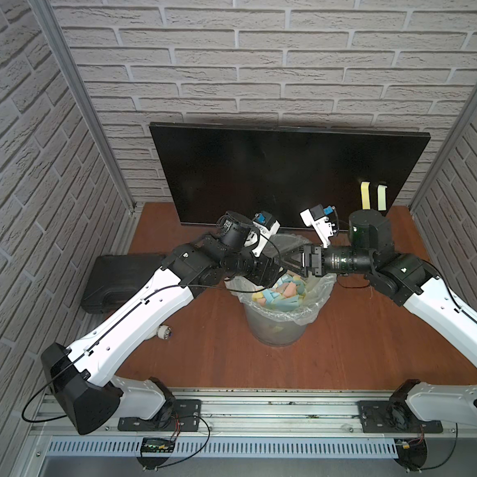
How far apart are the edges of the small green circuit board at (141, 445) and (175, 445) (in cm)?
8.8
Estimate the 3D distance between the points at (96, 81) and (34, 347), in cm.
75.3
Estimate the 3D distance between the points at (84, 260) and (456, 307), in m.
0.99
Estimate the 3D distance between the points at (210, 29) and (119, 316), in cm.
74.5
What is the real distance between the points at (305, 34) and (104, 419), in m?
0.94
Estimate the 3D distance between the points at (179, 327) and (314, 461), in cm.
49.1
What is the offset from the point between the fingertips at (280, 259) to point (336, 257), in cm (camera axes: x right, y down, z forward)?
10.4, -0.9, -7.4
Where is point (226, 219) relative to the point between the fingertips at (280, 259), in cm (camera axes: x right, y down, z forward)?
-10.7, -8.2, -12.5
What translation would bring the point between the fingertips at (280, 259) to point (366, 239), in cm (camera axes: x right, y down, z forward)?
14.4, -4.5, -12.5
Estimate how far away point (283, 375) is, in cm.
82.1
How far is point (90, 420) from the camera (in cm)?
41.7
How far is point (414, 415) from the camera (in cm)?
63.5
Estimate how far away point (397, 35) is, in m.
0.79
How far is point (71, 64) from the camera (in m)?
0.82
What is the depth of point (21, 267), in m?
0.69
